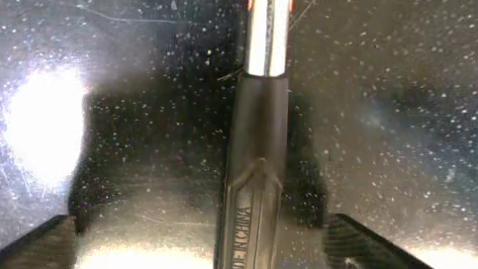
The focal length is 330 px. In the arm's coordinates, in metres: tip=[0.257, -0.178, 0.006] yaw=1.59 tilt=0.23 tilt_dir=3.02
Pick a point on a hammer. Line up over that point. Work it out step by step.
Hammer: at (253, 137)
Spot straight below the gripper: (201, 220)
Gap right in the picture ≈ 0.013 m
Gap up in the picture ≈ 0.030 m
Picture right, in the arm's axes = (cos(yaw), sin(yaw)) = (cos(1.59), sin(1.59)) = (-0.019, 1.000)
Picture up, in the arm's axes = (-sin(yaw), cos(yaw)) = (-1.000, -0.019)
Move = gap right × picture right + gap up × picture up = 0.013 × (-0.019, 1.000) + 0.030 × (-1.000, -0.019) = (-0.030, 0.012) m
Goal = tip + move = (0.257, -0.178) + (-0.030, 0.012) = (0.227, -0.166) m
Length of the move = √((-0.030)² + 0.012²) = 0.032 m
Lined up before moving (within 0.02 m)? 0.032 ≥ 0.02, so no
